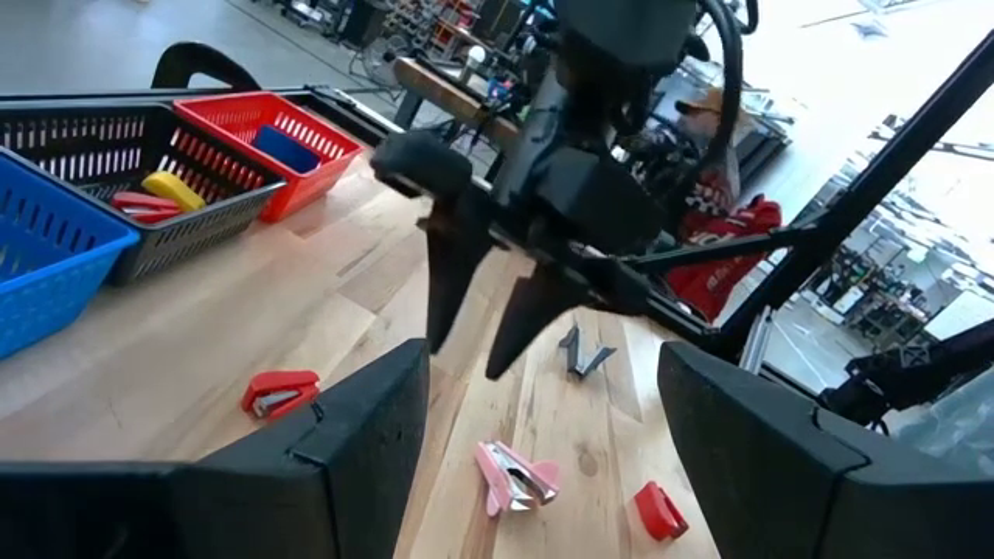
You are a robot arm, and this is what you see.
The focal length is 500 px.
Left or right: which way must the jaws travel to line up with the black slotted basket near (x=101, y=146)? Should be left.
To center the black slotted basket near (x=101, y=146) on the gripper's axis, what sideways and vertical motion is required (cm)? You'd move 28.0 centimeters to the left and 2.9 centimeters up.
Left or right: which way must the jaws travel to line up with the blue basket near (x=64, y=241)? Should be left.
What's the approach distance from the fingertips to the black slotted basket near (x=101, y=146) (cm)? 24.9 centimeters more.
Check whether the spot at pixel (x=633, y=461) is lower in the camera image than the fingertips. Yes.
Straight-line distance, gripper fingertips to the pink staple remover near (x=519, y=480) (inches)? 9.1 inches in a straight line.
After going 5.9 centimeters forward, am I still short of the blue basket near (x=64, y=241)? yes
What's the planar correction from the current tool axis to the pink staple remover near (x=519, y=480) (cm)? In the tool frame, pointing the fingers straight at the pink staple remover near (x=519, y=480) calls for a shift of 0.1 centimeters to the right and 16.9 centimeters down.
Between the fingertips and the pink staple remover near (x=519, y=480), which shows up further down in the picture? In the picture, the pink staple remover near (x=519, y=480) appears further down.
